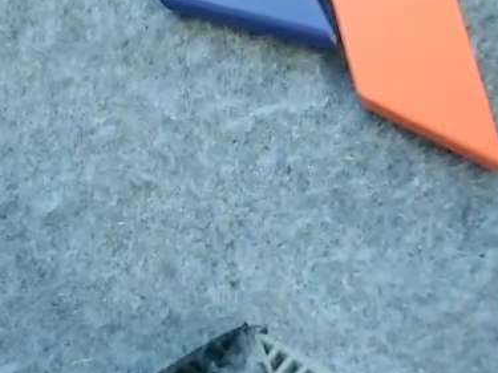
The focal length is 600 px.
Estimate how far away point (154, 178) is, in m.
0.152
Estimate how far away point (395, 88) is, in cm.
12.8
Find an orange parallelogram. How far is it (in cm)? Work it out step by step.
Position in the image: (401, 24)
Endpoints: (349, 68), (466, 32)
Apparent size = √((466 − 349)² + (68 − 32)²) = 122 px
Physical size ≈ 2.5 cm
Distance from the camera = focal length × physical size / apparent size = 600 × 2.5 / 122 = 12.3 cm
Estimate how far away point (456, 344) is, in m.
0.128
